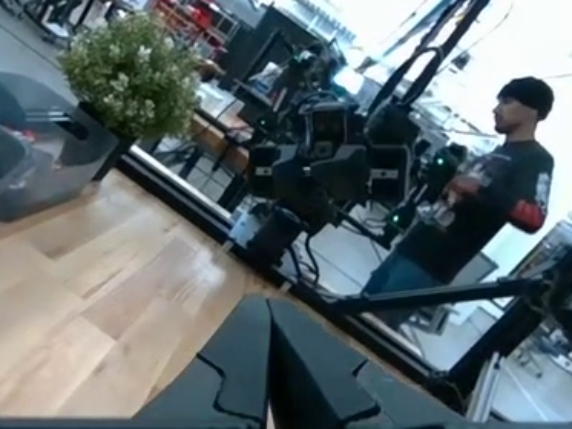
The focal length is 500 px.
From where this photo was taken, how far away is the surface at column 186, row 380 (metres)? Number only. 0.065
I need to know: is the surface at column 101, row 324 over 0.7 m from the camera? no
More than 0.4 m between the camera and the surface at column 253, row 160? yes
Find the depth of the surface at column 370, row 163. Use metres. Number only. 0.583
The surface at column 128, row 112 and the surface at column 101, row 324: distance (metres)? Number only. 0.291
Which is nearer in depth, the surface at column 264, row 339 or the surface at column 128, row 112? surface at column 264, row 339
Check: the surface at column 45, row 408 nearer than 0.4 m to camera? yes
